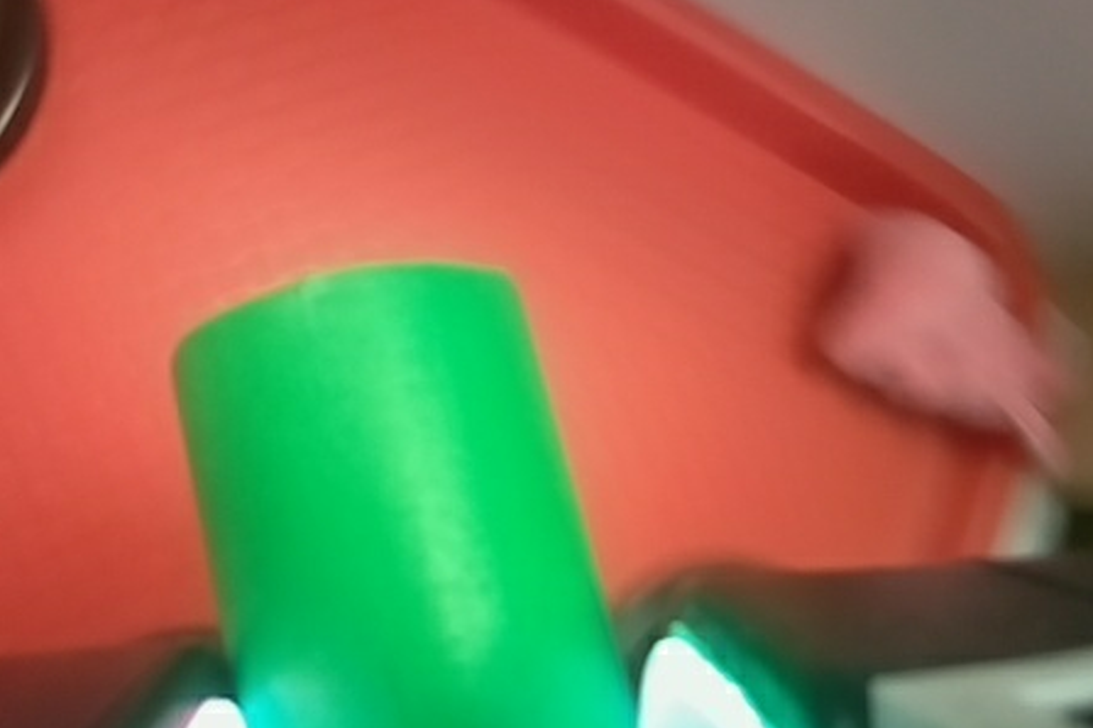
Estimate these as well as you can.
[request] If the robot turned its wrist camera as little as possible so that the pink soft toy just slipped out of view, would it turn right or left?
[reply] left
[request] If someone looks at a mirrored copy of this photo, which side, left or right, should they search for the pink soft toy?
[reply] left
